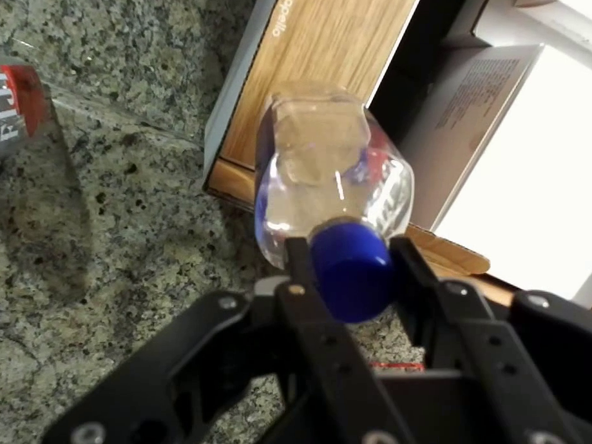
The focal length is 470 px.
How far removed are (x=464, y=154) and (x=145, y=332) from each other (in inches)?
12.03

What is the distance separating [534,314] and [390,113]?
0.314 m

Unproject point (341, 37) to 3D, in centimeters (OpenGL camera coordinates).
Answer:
(3.1, 12.6, -32.5)

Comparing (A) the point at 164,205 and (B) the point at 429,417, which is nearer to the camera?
(B) the point at 429,417

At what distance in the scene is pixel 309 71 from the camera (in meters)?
0.328

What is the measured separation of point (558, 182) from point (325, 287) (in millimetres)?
244

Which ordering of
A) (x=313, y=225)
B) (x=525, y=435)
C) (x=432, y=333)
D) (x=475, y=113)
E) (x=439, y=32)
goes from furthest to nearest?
(x=439, y=32) → (x=475, y=113) → (x=313, y=225) → (x=432, y=333) → (x=525, y=435)

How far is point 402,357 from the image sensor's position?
1.600ft

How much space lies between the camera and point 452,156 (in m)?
0.334

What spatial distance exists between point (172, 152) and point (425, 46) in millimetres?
222

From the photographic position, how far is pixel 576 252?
348mm

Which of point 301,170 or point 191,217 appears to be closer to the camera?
point 301,170

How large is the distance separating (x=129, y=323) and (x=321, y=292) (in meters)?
0.315

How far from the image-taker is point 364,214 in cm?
17.7

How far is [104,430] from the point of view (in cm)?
7.8

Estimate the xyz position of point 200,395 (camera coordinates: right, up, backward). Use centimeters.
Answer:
(-2.2, -3.9, -10.5)

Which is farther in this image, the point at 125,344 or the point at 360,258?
the point at 125,344

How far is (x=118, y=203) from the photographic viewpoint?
381 millimetres

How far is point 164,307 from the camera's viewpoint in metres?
0.419

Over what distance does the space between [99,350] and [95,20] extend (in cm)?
30.8

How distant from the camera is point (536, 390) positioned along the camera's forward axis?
0.279 feet

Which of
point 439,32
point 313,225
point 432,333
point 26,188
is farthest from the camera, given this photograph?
point 439,32

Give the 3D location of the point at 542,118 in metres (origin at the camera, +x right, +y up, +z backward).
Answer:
(0.155, 0.066, -0.310)
